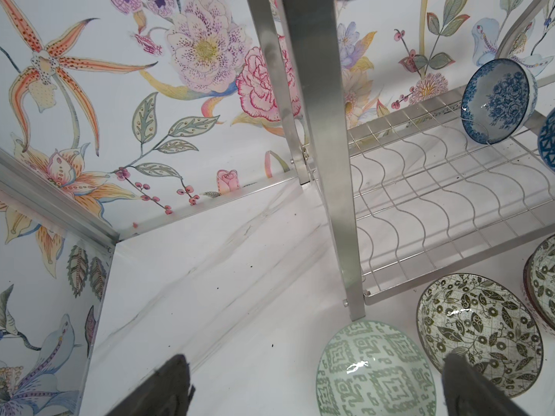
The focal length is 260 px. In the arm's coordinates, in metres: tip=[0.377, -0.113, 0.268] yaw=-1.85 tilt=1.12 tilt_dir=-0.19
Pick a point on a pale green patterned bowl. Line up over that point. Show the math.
Pale green patterned bowl: pixel (374, 386)
Going straight down, the gripper lands at: (355, 410)
Error right in the picture ≈ 0.024 m
Error up in the picture ≈ 0.020 m
Picture right, in the arm's axes = (cos(yaw), sin(yaw)) = (cos(-1.85), sin(-1.85)) = (-0.276, -0.961)
Picture up, in the arm's axes = (-sin(yaw), cos(yaw)) = (0.961, -0.276)
Move = error right × picture right + error up × picture up = 0.024 × (-0.276, -0.961) + 0.020 × (0.961, -0.276) = (0.013, -0.029) m
Target = tip + move = (0.377, -0.113) + (0.013, -0.029) = (0.390, -0.142) m
Length of the move = √(0.013² + (-0.029)²) = 0.032 m
Lined up before moving (within 0.02 m)? 0.032 ≥ 0.02, so no
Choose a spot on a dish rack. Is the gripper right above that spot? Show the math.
Dish rack: pixel (433, 199)
Going straight down, the gripper lands at: (355, 410)
Error right in the picture ≈ 0.158 m
Error up in the picture ≈ 0.271 m
Picture right, in the arm's axes = (cos(yaw), sin(yaw)) = (cos(-1.85), sin(-1.85)) = (-0.276, -0.961)
Picture up, in the arm's axes = (-sin(yaw), cos(yaw)) = (0.961, -0.276)
Move = error right × picture right + error up × picture up = 0.158 × (-0.276, -0.961) + 0.271 × (0.961, -0.276) = (0.217, -0.227) m
Target = tip + move = (0.377, -0.113) + (0.217, -0.227) = (0.594, -0.340) m
Length of the move = √(0.217² + (-0.227)²) = 0.314 m
Lined up (within 0.02 m)? 0.314 ≥ 0.02, so no
